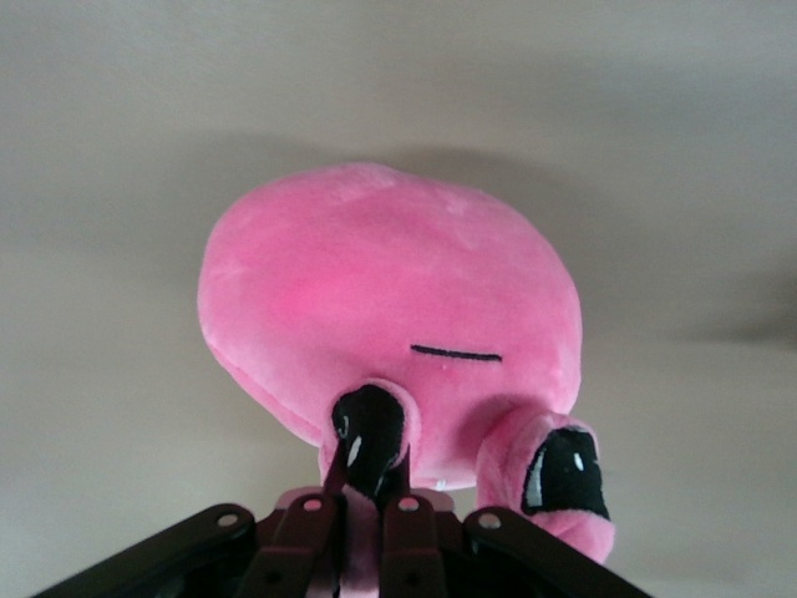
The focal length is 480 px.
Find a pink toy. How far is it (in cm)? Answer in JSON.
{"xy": [389, 308], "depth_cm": 17.9}
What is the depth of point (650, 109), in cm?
33.4
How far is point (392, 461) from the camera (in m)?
0.140
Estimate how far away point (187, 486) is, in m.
0.505
